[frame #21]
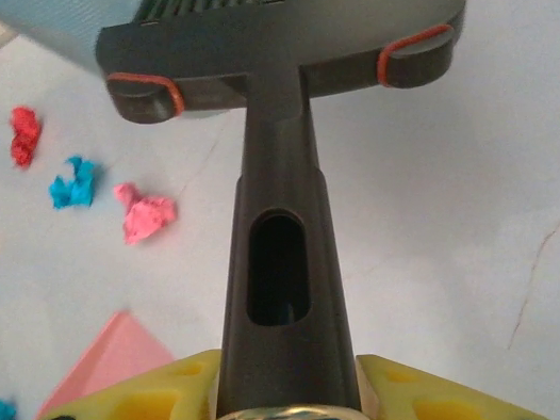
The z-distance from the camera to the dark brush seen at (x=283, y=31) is 151 millimetres.
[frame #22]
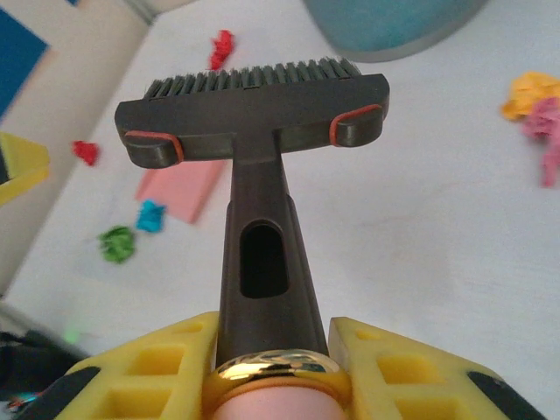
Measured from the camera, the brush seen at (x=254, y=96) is 180 millimetres away.
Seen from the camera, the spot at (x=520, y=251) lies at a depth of 256 millimetres.
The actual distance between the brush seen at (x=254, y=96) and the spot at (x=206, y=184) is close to 299 millimetres.
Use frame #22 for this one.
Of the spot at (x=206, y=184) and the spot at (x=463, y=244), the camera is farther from the spot at (x=206, y=184).
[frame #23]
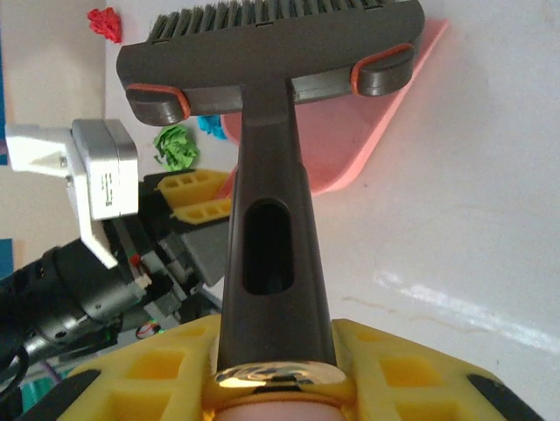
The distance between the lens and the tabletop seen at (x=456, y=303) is 185 millimetres.
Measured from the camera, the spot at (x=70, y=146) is 171 millimetres away.
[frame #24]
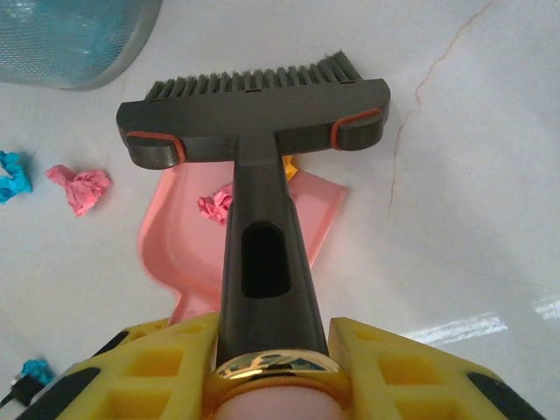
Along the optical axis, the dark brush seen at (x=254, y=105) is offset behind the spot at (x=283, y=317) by 96 millimetres.
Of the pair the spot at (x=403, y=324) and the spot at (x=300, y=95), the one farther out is the spot at (x=403, y=324).
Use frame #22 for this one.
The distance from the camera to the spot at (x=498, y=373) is 233 millimetres.
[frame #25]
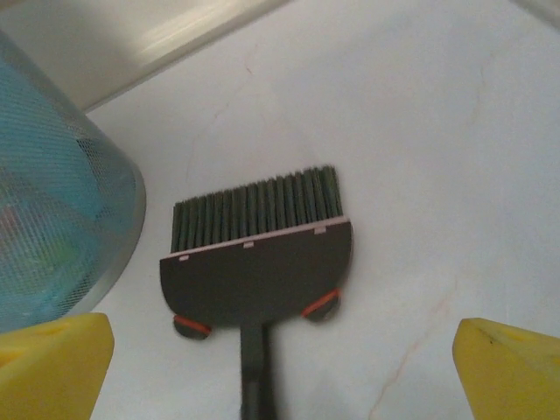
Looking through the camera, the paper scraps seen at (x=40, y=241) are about 230 millimetres away.
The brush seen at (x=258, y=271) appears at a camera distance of 246 millimetres.
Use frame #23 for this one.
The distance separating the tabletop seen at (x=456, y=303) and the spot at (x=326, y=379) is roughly 153 millimetres.
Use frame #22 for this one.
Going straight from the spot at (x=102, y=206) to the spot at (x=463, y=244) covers 541 millimetres.
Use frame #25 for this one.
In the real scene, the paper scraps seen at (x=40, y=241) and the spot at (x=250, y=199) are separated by 152 millimetres, point to point.
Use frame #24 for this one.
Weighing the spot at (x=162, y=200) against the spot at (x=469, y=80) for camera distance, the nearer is the spot at (x=469, y=80).
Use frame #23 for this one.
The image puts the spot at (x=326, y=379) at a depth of 62 millimetres.
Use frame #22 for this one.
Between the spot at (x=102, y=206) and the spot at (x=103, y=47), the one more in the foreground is the spot at (x=102, y=206).
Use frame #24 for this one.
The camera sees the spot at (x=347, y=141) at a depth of 154 millimetres.
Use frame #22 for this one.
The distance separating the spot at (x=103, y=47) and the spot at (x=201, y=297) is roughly 710 millimetres.
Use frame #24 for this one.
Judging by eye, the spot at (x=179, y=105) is 178 millimetres from the camera.
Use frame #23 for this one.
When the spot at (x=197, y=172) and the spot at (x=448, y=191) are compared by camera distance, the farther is the spot at (x=197, y=172).
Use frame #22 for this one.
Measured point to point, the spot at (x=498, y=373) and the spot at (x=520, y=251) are 90 millimetres apart.
